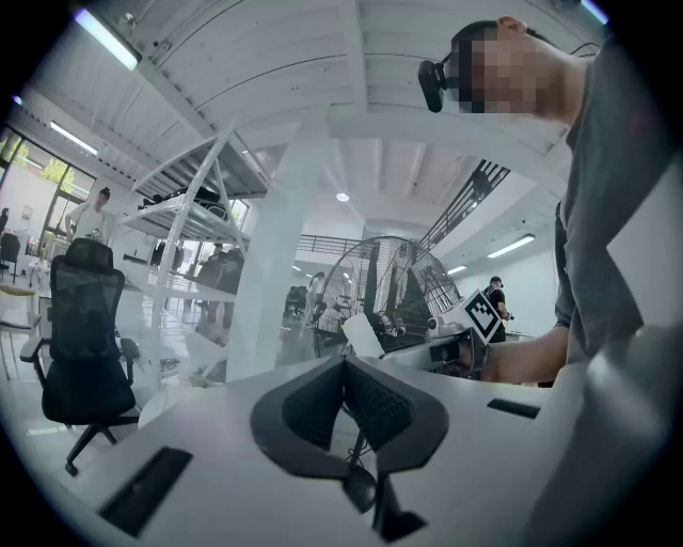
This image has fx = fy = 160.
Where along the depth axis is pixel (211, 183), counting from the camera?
approx. 40.0 inches
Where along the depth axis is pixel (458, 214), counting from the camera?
approx. 121.0 inches
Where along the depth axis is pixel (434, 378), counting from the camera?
approx. 2.5 inches
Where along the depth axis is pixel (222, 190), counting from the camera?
approx. 26.5 inches
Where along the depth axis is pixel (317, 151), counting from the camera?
approx. 42.4 inches
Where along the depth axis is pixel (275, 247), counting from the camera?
approx. 35.1 inches
